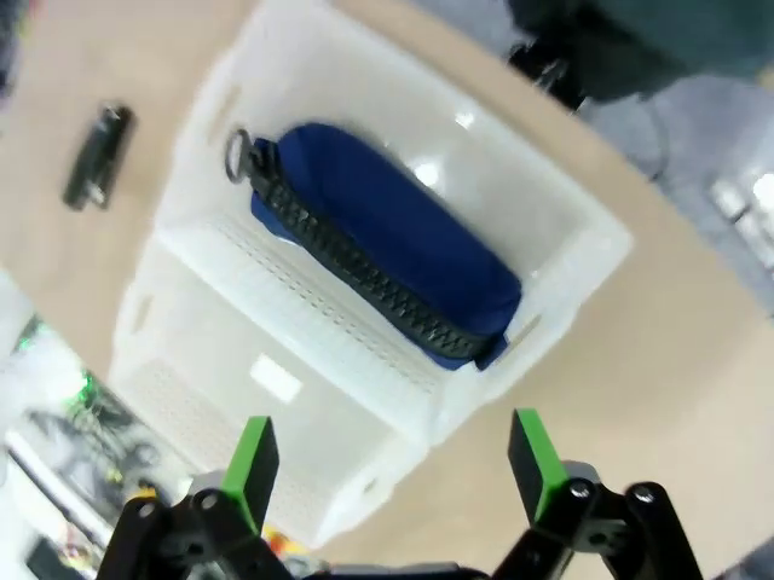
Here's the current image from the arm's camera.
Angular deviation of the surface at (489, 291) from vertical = 26°
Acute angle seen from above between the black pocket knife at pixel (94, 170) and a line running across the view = 58°
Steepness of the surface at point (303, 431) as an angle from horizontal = 0°
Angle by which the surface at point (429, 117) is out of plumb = 90°
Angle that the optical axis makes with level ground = 66°
